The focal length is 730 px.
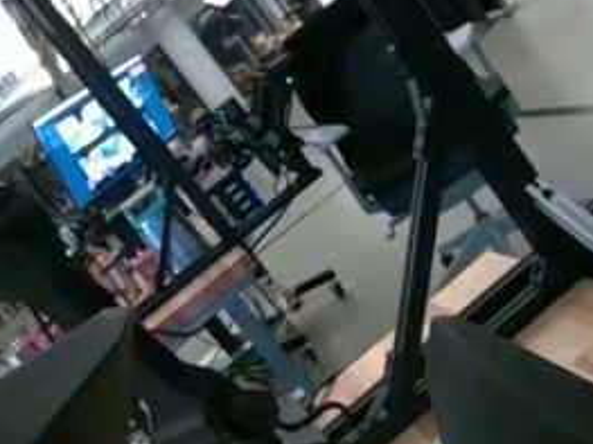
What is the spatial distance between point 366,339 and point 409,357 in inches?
93.30

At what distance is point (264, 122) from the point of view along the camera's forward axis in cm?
183.2

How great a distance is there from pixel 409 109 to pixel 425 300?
6.401 ft

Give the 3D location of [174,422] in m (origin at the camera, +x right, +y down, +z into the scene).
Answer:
(-0.112, 0.183, 0.657)

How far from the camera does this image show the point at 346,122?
102.82 inches

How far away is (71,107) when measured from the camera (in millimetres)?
2953

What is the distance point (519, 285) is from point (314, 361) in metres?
2.45

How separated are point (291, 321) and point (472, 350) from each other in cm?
357.3

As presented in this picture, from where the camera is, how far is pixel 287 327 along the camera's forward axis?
3.54 metres

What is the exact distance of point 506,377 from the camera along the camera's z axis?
0.09 m

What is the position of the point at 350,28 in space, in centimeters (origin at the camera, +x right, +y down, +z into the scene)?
(18.2, -68.2, 261.1)

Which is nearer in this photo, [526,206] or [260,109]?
[526,206]

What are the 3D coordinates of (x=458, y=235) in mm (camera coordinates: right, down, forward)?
(657, 57, 3096)

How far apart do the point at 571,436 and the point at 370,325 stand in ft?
10.20

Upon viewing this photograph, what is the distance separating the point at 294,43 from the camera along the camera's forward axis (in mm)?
2624

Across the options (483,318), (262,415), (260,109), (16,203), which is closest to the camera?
(16,203)

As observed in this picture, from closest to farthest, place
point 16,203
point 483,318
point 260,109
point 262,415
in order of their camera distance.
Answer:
point 16,203 < point 262,415 < point 483,318 < point 260,109

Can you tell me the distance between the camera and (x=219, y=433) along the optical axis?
660 millimetres

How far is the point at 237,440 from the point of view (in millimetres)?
672

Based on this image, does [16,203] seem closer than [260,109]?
Yes

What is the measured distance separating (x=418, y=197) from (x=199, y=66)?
4.14 metres

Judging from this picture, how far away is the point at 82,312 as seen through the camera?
600mm
